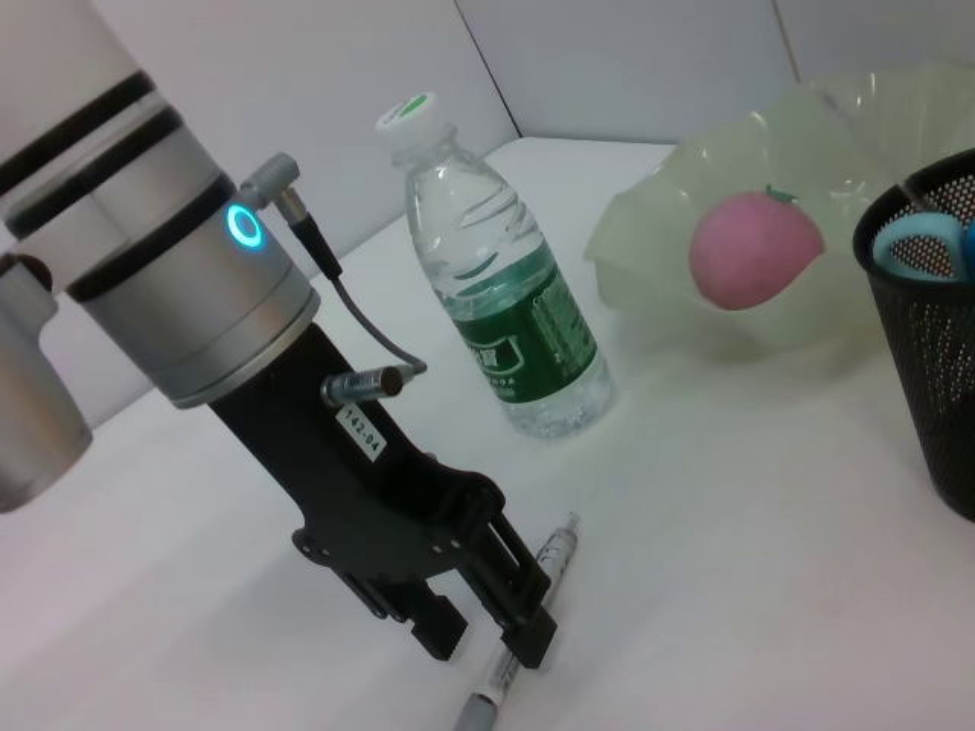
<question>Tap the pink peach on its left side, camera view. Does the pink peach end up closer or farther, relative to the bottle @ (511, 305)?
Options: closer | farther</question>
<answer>farther</answer>
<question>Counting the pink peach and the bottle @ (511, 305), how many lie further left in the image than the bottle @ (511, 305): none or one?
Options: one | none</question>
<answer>none</answer>
